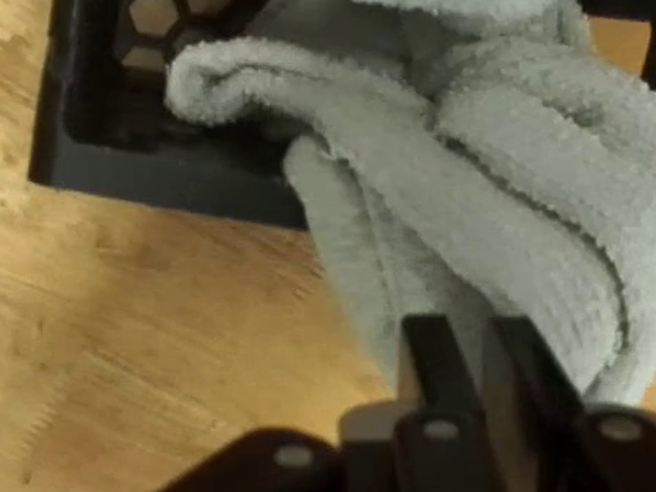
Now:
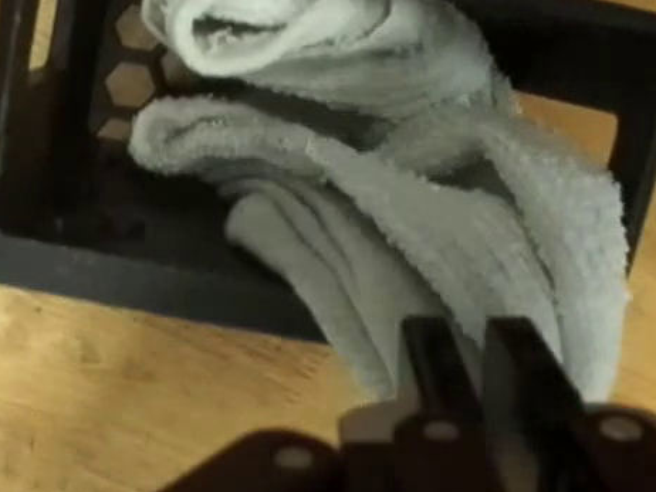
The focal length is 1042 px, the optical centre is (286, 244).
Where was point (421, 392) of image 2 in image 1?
on the gripper
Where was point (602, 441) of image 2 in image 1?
on the gripper
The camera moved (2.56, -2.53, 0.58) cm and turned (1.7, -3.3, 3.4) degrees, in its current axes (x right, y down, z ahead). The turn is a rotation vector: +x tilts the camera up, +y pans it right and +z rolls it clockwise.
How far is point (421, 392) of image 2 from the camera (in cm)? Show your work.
In image 1: it moves with the camera, so can't triangulate
Depth by eye ≈ 14.4 cm
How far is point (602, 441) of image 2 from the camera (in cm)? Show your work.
In image 1: it moves with the camera, so can't triangulate
Depth by eye ≈ 12.6 cm
